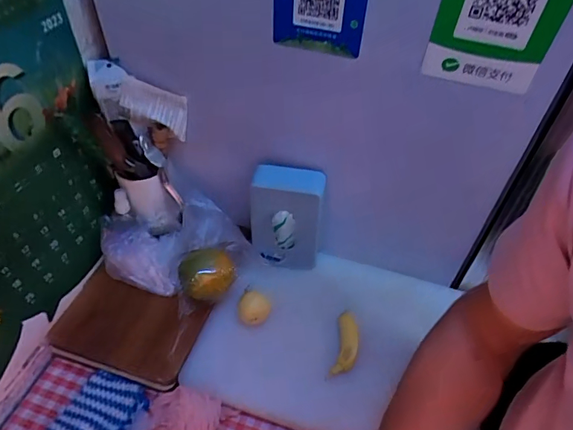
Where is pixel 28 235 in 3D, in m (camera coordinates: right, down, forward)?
(-0.372, 0.029, 0.619)

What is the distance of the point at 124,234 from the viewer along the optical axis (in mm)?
707

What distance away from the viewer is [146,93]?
2.178 feet

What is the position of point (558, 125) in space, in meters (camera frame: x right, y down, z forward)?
(0.323, -0.107, 0.511)

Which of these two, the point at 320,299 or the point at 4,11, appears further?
the point at 320,299

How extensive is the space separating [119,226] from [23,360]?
0.239 meters

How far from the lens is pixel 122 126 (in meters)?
0.715

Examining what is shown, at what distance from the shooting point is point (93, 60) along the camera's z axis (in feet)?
2.156

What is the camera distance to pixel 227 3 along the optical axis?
0.532 metres

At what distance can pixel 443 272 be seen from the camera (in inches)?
29.61

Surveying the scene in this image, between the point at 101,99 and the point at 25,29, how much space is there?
0.467ft

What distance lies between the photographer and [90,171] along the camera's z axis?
71.4 cm

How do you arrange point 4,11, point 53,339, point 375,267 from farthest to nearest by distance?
point 375,267 → point 53,339 → point 4,11

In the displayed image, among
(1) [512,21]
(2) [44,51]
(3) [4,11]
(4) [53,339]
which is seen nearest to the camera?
(1) [512,21]

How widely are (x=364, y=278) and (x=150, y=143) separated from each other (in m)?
0.430

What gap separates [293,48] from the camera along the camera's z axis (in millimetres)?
563

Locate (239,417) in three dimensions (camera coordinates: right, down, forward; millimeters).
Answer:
(-68, 291, 617)

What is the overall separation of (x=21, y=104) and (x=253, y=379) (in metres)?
0.504

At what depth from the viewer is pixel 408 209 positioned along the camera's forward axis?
76.3cm

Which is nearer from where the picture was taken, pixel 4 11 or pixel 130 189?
pixel 4 11

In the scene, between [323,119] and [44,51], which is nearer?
[44,51]

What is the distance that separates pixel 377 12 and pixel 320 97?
20.9cm

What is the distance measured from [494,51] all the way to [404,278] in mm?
414
